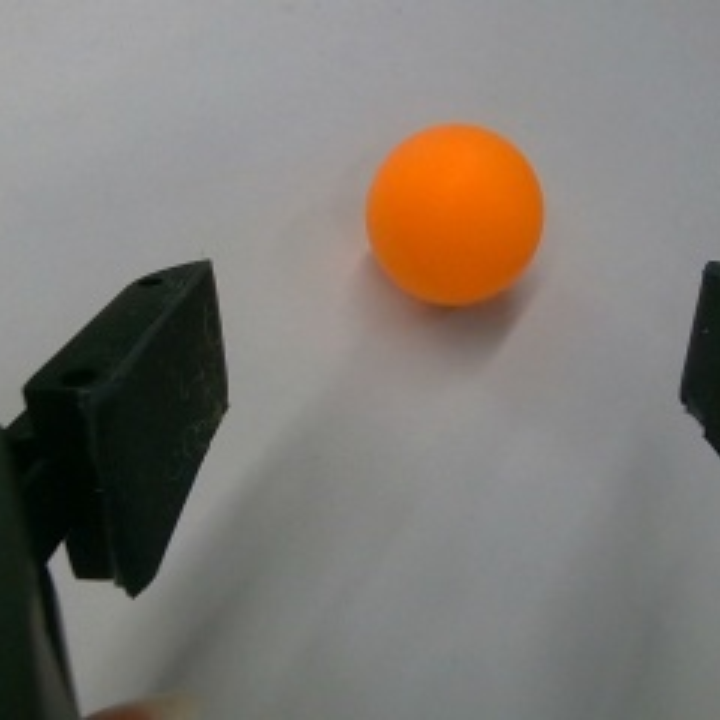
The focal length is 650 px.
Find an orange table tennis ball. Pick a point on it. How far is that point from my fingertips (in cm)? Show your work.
Where the fingertips would meet: at (442, 332), depth ≈ 10.8 cm
Orange table tennis ball: at (454, 190), depth ≈ 13.1 cm
Ahead = object depth − fingertip depth = 13.1 − 10.8 = 2.3 cm
Right of the fingertips ≈ 0.4 cm
Down from the fingertips ≈ -2.9 cm
Total distance = √(ahead² + right² + down²) = √(2.3² + 0.4² + (-2.9)²) = 3.7 cm
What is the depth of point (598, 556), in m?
0.138
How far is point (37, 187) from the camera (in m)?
0.158
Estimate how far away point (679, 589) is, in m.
0.138
